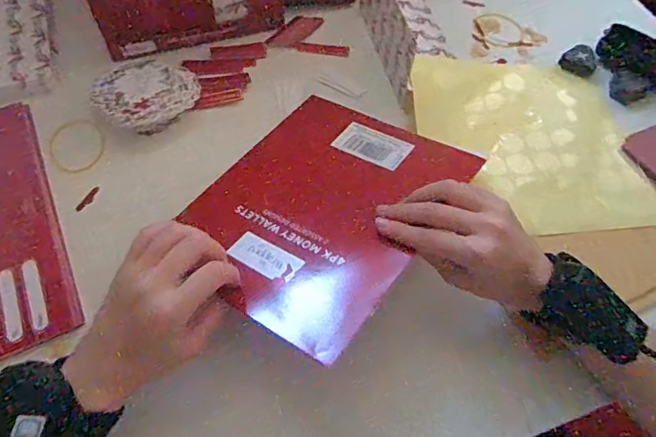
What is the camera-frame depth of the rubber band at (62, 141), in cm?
46.6
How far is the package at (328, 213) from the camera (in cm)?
40.1
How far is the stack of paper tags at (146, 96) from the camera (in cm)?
47.6
